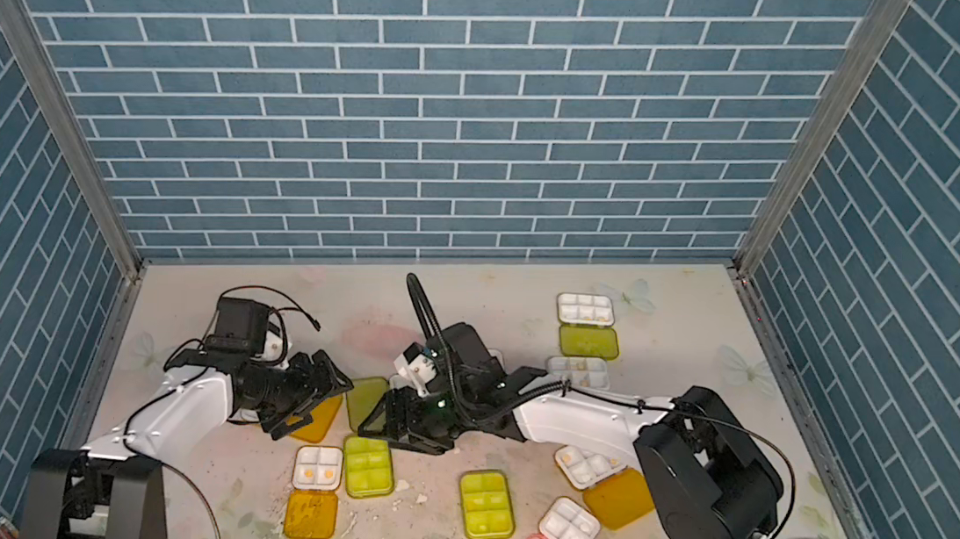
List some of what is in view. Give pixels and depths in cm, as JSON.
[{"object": "pink pillbox", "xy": [569, 528], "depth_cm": 89.8}]
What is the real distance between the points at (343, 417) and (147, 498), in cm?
55.4
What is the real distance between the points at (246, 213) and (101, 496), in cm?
76.4
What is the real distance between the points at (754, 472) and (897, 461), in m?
0.509
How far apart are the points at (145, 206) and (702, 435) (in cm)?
99.5
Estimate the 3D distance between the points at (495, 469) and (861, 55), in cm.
79.7
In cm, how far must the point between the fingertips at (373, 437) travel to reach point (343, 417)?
11.5
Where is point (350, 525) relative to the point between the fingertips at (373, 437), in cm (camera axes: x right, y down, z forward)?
-3.3, 12.2, -0.6
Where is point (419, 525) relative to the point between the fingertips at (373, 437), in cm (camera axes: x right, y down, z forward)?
6.5, 12.4, -0.1
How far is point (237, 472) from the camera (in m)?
0.956
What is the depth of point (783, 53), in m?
0.954
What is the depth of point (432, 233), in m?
1.230
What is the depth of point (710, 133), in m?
1.058
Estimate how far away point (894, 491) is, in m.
0.899
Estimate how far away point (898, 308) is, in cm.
88.5
